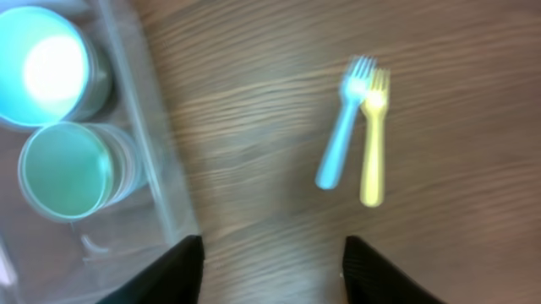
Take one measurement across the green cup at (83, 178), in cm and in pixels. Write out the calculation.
True size ≈ 7.8 cm
Opposite edges: (57, 123), (98, 210)
Size in the image = √((98 - 57)² + (210 - 123)²) = 96 px
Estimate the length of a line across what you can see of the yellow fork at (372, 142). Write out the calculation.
True size ≈ 16.5 cm
Opposite edges: (369, 206), (376, 69)
Size in the image = √((376 - 369)² + (206 - 69)²) = 137 px
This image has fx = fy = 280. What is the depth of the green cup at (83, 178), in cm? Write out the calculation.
Distance from the camera = focal length × true size / size in the image = 280 × 7.8 / 96 = 22.8 cm
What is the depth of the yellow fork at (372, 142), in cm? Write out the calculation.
Distance from the camera = focal length × true size / size in the image = 280 × 16.5 / 137 = 33.7 cm
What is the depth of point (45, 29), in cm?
30.2
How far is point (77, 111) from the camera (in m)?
0.29
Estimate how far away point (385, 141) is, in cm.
33.0
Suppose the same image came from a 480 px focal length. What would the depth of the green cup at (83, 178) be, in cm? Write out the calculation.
Distance from the camera = focal length × true size / size in the image = 480 × 7.8 / 96 = 39.0 cm
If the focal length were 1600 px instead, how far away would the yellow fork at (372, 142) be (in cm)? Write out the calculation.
Distance from the camera = focal length × true size / size in the image = 1600 × 16.5 / 137 = 192.7 cm
